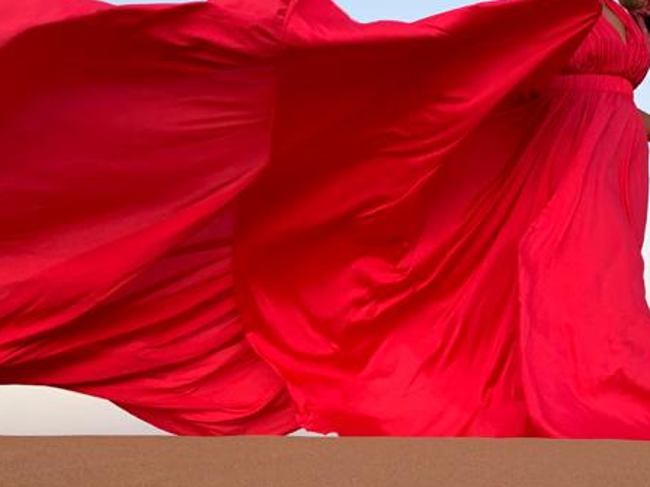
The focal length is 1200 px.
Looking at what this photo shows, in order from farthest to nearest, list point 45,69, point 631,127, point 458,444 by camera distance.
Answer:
point 631,127 → point 45,69 → point 458,444

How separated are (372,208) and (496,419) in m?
1.01

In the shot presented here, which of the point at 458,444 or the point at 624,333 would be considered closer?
the point at 458,444

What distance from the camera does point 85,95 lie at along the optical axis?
4506 millimetres

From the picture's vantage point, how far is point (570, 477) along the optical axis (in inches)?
109

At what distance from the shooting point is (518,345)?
4.77 m

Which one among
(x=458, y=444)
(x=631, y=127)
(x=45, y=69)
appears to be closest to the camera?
(x=458, y=444)

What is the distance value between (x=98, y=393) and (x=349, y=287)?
111 cm

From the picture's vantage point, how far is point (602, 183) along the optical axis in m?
4.94

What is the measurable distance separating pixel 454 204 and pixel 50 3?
1860 millimetres

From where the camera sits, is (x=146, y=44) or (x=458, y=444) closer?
(x=458, y=444)

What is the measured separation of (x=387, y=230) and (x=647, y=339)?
1169mm

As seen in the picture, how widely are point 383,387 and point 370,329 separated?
0.27m

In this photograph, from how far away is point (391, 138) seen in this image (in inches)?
195

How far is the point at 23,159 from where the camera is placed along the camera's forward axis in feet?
14.8

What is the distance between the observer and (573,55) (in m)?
5.21

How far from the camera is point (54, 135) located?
452cm

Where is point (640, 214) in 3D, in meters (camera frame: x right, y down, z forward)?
(1.39, -0.13, 5.17)

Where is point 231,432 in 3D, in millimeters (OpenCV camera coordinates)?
(-373, 763, 4851)

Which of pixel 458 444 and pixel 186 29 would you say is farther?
pixel 186 29

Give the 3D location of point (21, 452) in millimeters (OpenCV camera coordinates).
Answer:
(-690, 478, 2773)

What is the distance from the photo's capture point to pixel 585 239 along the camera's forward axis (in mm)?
4813

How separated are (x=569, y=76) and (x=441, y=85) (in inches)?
27.0
